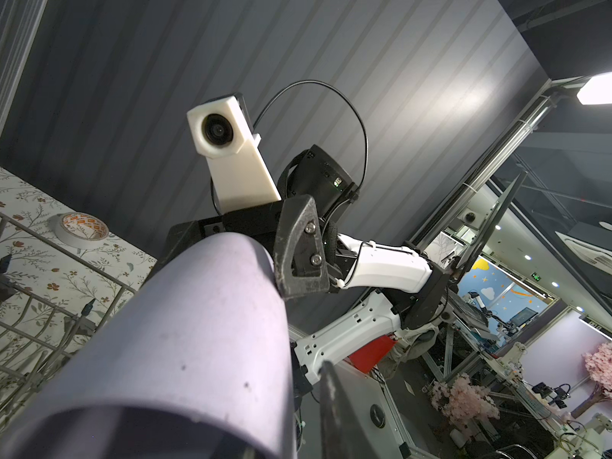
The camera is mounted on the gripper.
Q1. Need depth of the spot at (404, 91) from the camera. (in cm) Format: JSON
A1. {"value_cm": 63.2}

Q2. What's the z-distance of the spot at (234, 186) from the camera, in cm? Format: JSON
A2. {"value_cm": 19.3}

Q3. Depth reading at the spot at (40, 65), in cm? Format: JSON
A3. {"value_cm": 52.1}

